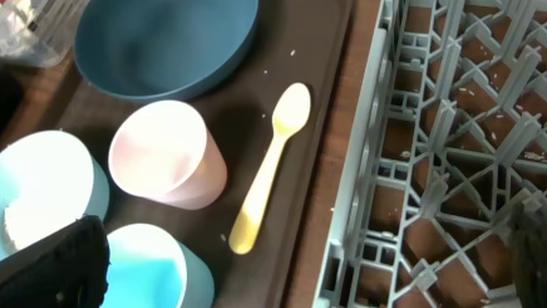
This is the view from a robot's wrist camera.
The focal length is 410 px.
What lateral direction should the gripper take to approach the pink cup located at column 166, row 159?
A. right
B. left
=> B. left
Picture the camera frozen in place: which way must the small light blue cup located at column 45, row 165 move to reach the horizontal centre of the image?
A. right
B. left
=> A. right
